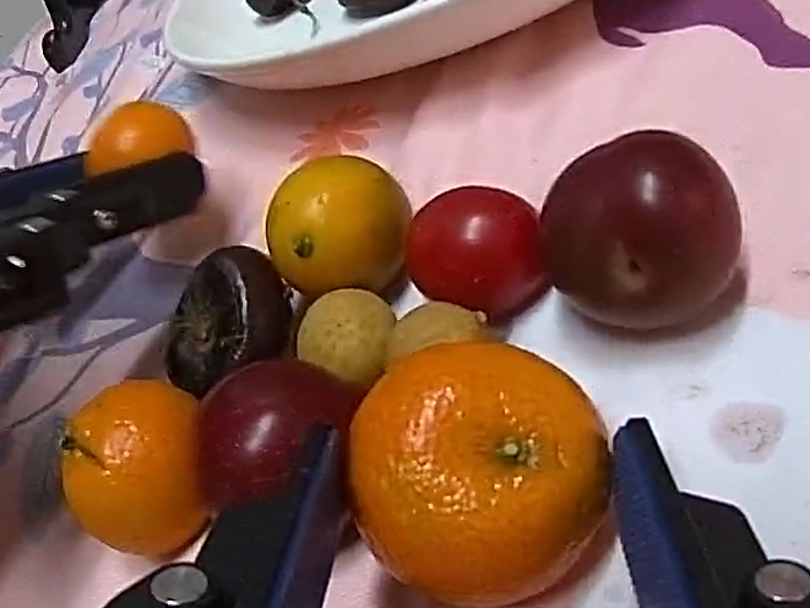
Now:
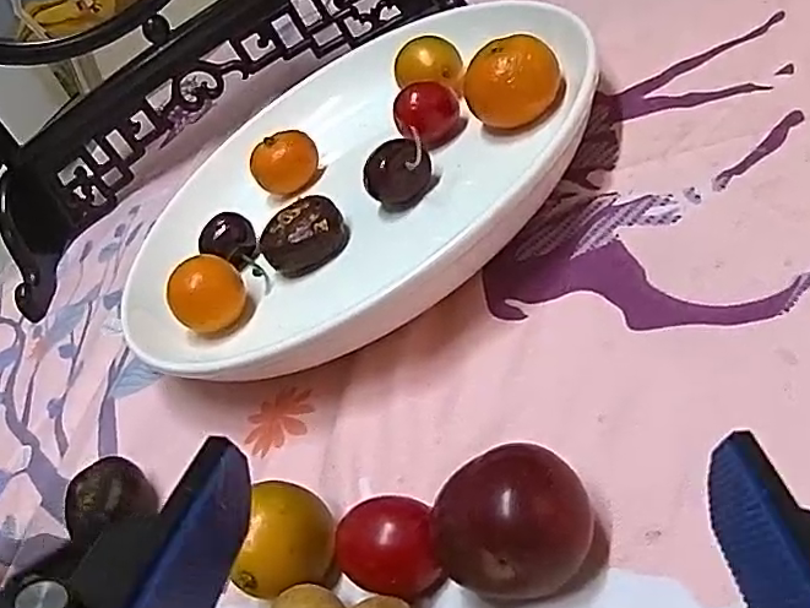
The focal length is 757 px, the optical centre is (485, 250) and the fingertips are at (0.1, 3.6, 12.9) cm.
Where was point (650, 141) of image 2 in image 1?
out of view
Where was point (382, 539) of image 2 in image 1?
[469, 235]
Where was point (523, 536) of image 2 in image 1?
[668, 233]
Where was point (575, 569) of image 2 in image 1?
[713, 295]
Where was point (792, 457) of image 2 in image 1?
out of view
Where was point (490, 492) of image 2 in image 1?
[630, 175]
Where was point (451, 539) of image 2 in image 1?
[570, 230]
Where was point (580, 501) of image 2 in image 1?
[731, 210]
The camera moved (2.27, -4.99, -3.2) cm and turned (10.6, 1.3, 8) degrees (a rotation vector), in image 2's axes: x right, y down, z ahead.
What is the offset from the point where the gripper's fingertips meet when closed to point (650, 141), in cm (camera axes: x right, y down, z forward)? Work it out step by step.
Same point in image 1: out of view, so can't triangulate
Depth ≈ 29.7 cm
Right of the camera ≈ 6.6 cm
Down from the camera ≈ -4.4 cm
From the fingertips = (right, down, depth) - fingertips = (6.6, -4.4, 29.7) - (0.1, 3.6, 12.9) = (6.5, -8.0, 16.8) cm
Would closing now pinch that exact spot? no
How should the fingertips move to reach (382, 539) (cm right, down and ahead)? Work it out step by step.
Same point in image 1: (469, 235)
Lens distortion: too large to triangulate
Depth ≈ 18.9 cm
Right of the camera ≈ -2.7 cm
Down from the camera ≈ 7.7 cm
From the fingertips = (right, down, depth) - fingertips = (-2.7, 7.7, 18.9) - (0.1, 3.6, 12.9) = (-2.8, 4.1, 6.0) cm
Would closing now pinch that exact spot? no
